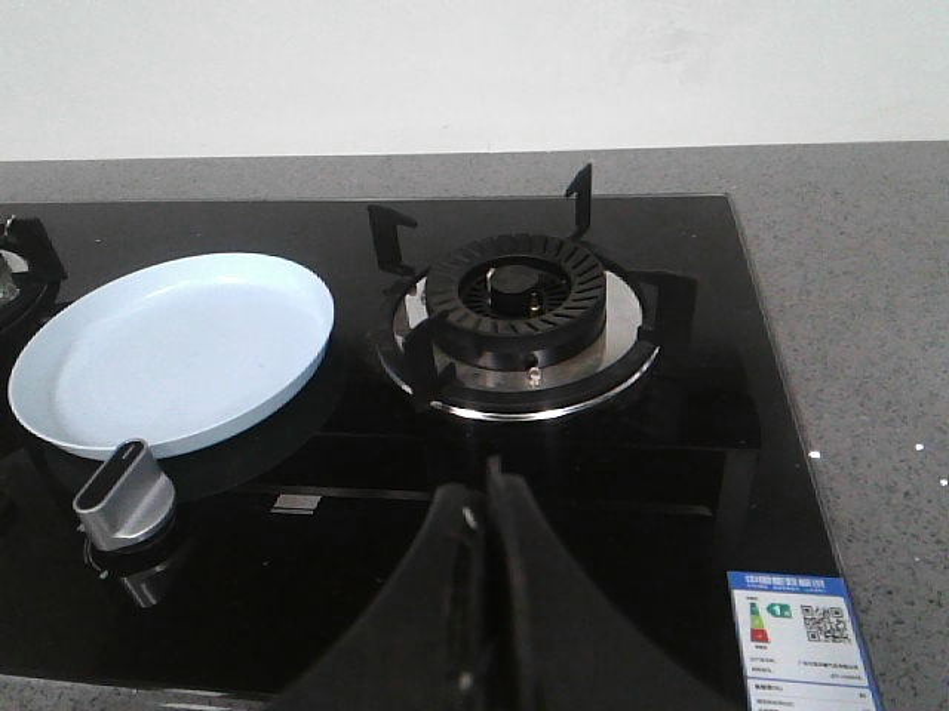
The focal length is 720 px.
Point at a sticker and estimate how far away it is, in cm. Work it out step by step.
Pixel: (798, 633)
Edge pixels: (739, 641), (862, 641)
Apparent span = 862 - 739 = 123 px
Real span ≈ 4.5 cm
Distance = focal length · real span / apparent span = 720 · 4.5 / 123 = 26.3 cm
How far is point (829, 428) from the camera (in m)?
0.372
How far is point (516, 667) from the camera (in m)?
0.071
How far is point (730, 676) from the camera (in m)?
0.271
